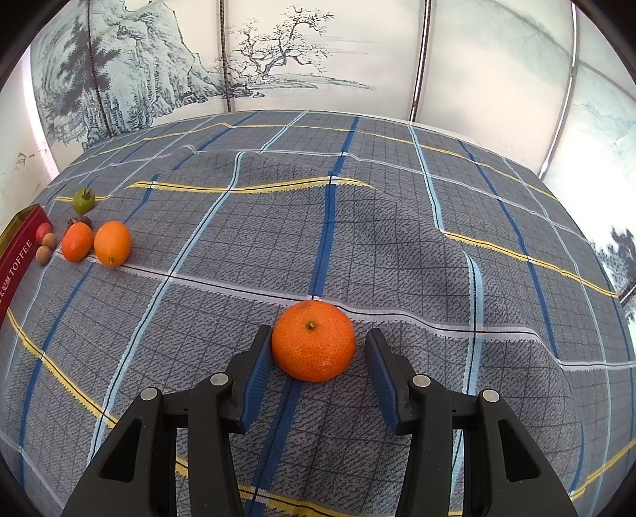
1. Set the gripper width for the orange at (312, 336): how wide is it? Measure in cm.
Probably around 3.7 centimetres.
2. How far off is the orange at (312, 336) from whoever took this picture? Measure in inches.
Somewhere near 3.9 inches.
